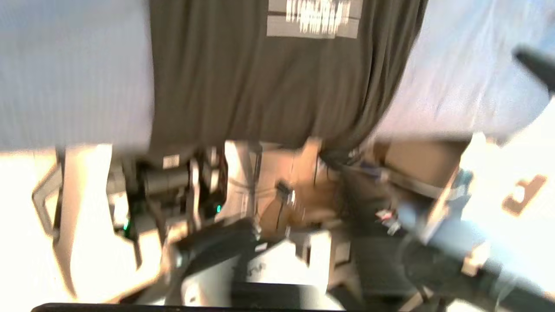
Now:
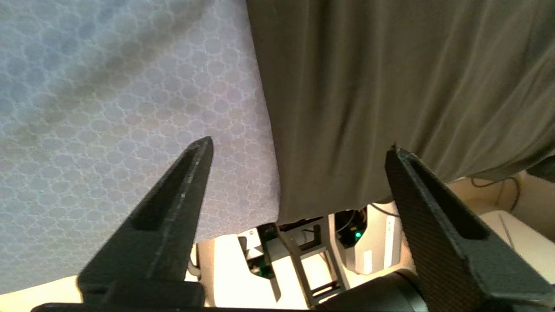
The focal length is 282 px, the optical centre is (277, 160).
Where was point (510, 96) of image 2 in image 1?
[288, 88]
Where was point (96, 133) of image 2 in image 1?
[64, 48]
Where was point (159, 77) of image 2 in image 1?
[106, 29]
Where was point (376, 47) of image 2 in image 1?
[216, 44]
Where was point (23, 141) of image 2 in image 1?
[20, 40]
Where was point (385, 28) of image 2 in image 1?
[221, 37]
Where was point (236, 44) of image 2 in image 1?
[148, 25]
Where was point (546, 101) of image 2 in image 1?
[307, 96]
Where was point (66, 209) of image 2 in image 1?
[29, 88]
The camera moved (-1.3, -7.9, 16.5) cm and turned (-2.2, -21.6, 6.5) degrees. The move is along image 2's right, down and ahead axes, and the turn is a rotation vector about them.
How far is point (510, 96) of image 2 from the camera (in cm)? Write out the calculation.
Match in image 1: (288, 88)
Lens distortion: small
With the camera's turn undone = (288, 88) rotated by (2.2, 21.6, -6.5) degrees = (392, 62)
Shift in x = 392 - 510 = -118 px
Pixels from centre = 392 - 277 = 115 px
Depth = (focal length × move right - pixels from centre × move ahead) / shift = (282 × (-1.3) - 115 × 16.5) / (-118) = (-366.6 - 1897.5) / (-118) = -2264.1 / (-118) = 19.2 cm
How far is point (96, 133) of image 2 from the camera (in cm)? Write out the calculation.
Match in image 1: (64, 48)
Lens distortion: small
With the camera's turn undone = (64, 48) rotated by (2.2, 21.6, -6.5) degrees = (188, 72)
Shift in x = 188 - 96 = 92 px
Pixels from centre = 188 - 277 = -89 px
Depth = (focal length × move right - pixels from centre × move ahead) / shift = (282 × (-1.3) - (-89) × 16.5) / 92 = (-366.6 - (-1468.5)) / 92 = 1101.9 / 92 = 12.0 cm
